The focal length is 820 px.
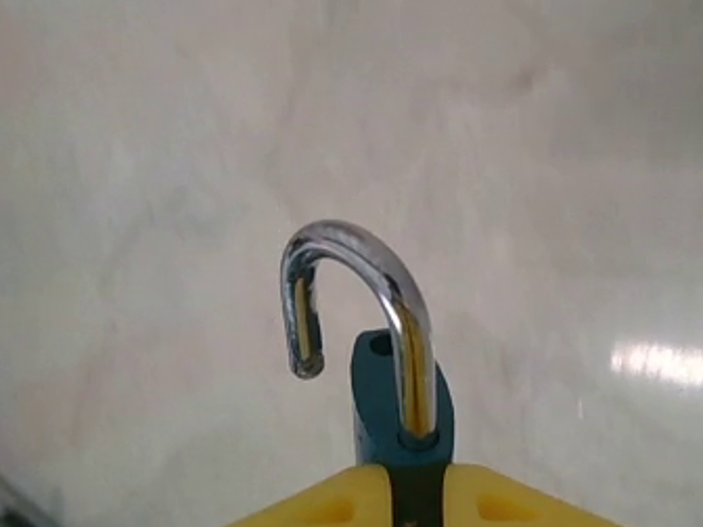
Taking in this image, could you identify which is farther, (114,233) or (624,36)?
(114,233)

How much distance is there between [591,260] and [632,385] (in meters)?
0.025

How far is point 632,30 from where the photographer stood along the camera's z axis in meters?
0.133

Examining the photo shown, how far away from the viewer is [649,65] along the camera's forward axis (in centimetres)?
13.2

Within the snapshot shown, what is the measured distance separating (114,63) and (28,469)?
1.119 feet

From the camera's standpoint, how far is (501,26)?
0.153 metres

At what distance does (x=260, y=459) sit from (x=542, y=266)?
15.3cm

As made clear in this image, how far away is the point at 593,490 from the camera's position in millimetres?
172

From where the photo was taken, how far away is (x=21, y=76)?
35.2 cm

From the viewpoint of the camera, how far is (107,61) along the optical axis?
285mm

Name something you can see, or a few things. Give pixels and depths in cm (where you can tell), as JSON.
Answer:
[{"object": "tiny blue padlock", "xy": [383, 406], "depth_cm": 9.9}, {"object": "silvery shackle", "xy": [367, 272]}]

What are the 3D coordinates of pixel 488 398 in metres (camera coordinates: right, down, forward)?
(0.031, 0.031, 0.188)

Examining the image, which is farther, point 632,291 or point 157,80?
point 157,80

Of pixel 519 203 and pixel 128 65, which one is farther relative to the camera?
pixel 128 65

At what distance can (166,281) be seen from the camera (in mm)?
301

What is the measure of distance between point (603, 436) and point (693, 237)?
4.9 centimetres

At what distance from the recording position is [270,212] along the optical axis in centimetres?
23.5

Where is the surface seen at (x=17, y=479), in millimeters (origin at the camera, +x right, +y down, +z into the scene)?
(-219, 142, 567)
